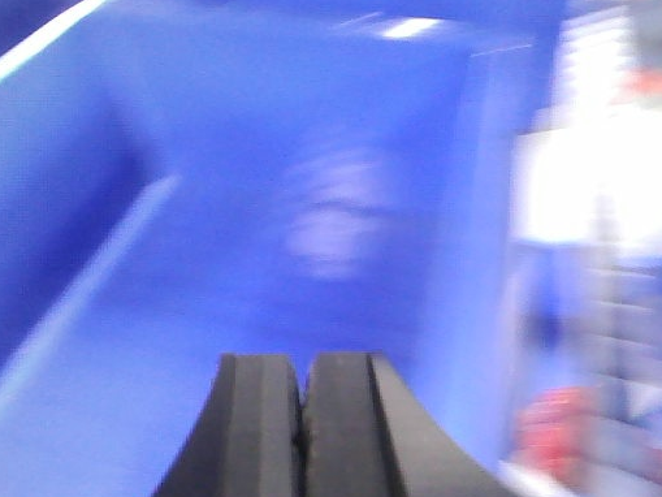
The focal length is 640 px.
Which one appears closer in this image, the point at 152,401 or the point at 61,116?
the point at 152,401

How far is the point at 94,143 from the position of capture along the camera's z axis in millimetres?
565

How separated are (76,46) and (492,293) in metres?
0.410

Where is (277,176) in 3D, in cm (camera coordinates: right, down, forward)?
(-4.8, -6.5, 56.6)

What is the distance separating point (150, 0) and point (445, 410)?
0.410m

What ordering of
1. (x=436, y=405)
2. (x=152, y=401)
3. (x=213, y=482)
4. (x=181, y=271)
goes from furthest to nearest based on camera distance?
(x=181, y=271)
(x=152, y=401)
(x=436, y=405)
(x=213, y=482)

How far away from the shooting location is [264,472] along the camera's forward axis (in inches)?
3.39

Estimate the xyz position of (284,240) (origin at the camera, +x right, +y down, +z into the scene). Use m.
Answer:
(-0.042, -0.008, 0.574)

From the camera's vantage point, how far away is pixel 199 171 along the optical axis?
0.581 meters

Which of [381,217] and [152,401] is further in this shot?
[381,217]

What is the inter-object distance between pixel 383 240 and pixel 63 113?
28.9 centimetres

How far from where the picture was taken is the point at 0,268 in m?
0.476

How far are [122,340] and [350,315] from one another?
0.176m

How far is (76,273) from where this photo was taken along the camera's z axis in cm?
53.9

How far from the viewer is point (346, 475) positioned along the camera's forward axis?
0.090m

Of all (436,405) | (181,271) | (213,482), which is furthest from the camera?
(181,271)

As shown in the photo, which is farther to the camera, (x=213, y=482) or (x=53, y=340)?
(x=53, y=340)

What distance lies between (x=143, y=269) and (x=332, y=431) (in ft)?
1.563

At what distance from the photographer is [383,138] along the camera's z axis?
0.526m

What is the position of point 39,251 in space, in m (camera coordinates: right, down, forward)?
(-0.239, 0.003, 0.518)

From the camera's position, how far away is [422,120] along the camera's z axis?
509 mm

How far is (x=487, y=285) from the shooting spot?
0.287m

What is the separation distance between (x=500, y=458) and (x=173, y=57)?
0.404 m
